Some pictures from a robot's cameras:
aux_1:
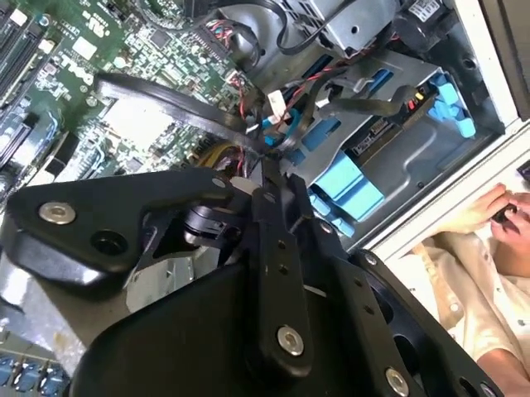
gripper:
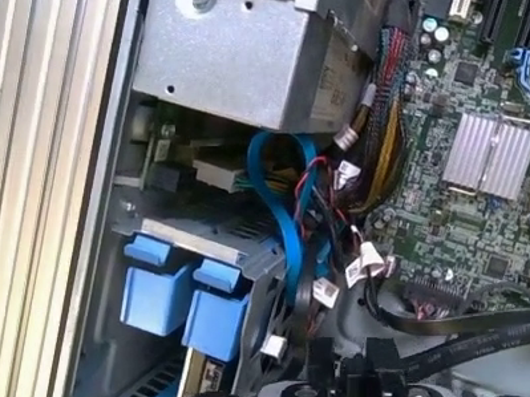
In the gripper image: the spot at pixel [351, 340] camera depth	35 centimeters.
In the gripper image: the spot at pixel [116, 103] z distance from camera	21 centimeters.
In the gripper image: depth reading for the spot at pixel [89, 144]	21 centimeters.
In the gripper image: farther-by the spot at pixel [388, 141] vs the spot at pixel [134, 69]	3 centimeters.
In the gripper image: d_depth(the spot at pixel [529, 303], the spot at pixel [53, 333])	8 centimeters.
